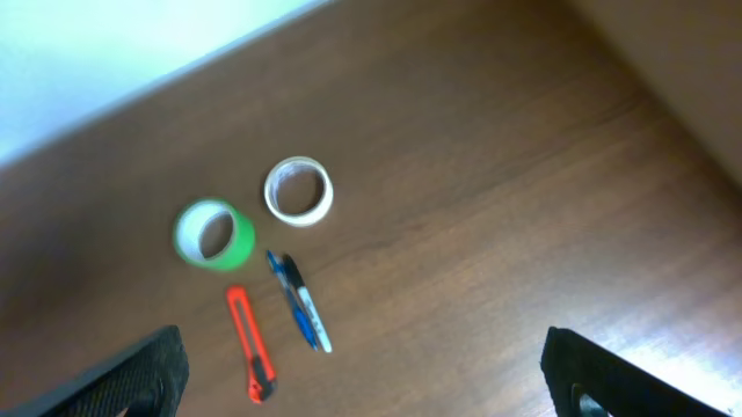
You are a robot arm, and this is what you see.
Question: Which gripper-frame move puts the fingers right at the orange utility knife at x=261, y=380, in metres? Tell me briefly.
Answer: I'd say 0.133 metres to the left, 0.315 metres down and 0.258 metres forward.

